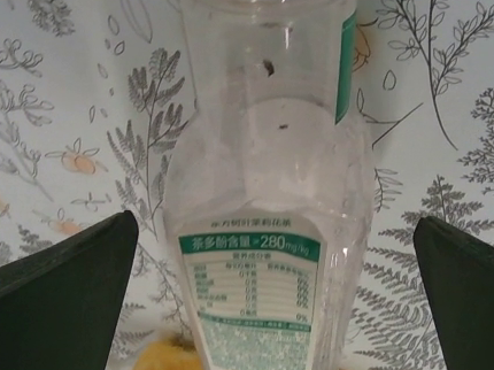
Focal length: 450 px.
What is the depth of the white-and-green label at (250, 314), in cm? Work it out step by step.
True span ≈ 4.0 cm
Edges: (192, 312), (314, 318)
Apparent span = √((314 − 192)² + (318 − 312)²) = 122 px
Distance = focal length × true span ÷ apparent span = 450 × 4.0 ÷ 122 = 14.8 cm
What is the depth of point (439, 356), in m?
0.242
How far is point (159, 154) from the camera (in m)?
0.194
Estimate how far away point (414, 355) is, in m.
0.248
